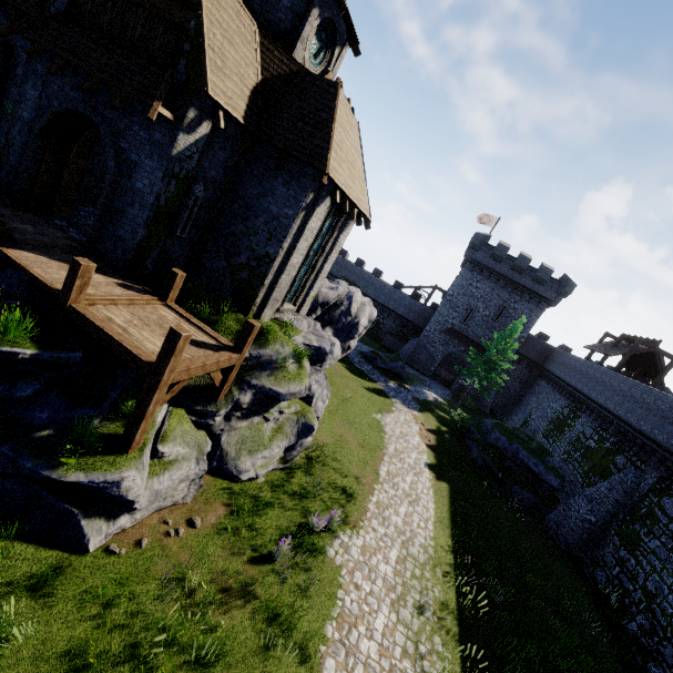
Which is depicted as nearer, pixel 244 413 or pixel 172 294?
pixel 172 294

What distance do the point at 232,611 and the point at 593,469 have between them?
2465 centimetres

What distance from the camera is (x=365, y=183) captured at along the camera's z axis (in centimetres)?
1708

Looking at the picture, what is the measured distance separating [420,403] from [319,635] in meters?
23.1

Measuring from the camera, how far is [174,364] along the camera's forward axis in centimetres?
771

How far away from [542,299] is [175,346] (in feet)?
134

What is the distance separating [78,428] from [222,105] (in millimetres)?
9203

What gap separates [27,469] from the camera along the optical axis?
23.1 feet

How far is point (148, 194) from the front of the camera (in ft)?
34.2

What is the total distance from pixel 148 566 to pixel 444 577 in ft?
32.9

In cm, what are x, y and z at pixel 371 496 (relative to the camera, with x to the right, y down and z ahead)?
(147, 665, 1478)

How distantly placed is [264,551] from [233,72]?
1404 centimetres

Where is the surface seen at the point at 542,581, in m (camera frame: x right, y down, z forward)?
(9.26, 11.01, 15.91)

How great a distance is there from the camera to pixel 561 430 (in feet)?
97.9

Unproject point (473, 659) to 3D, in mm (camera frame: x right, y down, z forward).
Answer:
(3966, 9317, 10237)

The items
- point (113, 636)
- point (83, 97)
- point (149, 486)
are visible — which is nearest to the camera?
point (113, 636)

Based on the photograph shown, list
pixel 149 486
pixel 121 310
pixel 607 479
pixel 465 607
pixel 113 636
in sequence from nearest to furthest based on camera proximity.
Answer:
pixel 113 636, pixel 149 486, pixel 121 310, pixel 465 607, pixel 607 479

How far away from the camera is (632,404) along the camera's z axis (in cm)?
2264

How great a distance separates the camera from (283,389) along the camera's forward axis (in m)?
12.2

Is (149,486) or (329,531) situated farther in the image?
(329,531)

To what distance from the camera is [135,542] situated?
8.29 meters

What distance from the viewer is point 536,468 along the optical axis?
76.1 feet

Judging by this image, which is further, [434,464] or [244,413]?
[434,464]
